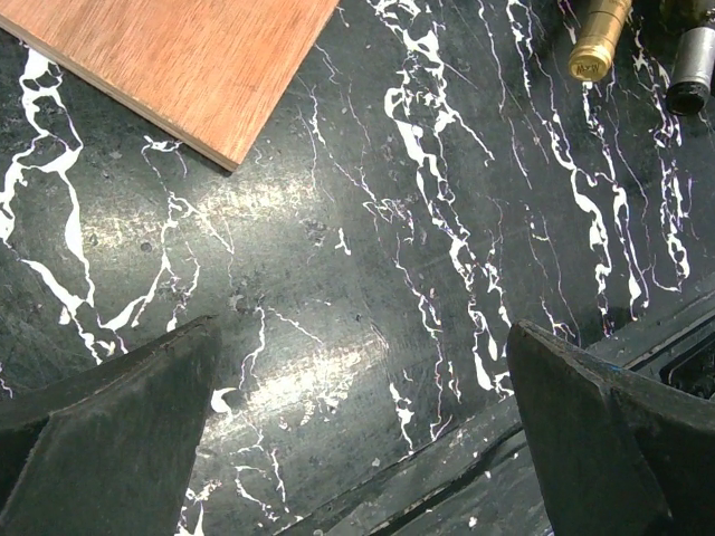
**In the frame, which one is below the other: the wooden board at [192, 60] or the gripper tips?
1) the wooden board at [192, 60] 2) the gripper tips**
2

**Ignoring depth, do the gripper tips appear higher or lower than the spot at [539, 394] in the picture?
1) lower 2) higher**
2

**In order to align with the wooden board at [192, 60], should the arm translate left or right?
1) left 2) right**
1

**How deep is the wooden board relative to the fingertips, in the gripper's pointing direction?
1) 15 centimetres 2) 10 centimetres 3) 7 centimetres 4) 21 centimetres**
1

